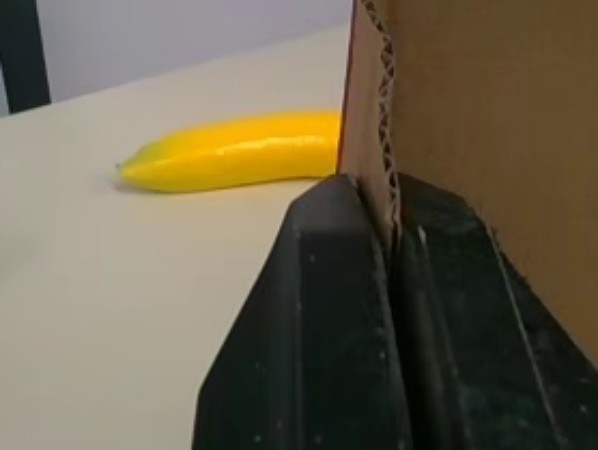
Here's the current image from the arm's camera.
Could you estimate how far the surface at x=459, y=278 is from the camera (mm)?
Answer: ~71 millimetres
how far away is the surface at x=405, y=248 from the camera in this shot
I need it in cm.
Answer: ~7.5 centimetres
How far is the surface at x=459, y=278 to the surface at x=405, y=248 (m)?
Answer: ~0.006 metres
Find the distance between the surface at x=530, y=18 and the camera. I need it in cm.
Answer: ~12.3 centimetres
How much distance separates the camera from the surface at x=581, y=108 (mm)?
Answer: ~145 millimetres
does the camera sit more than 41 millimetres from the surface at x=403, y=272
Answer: Yes
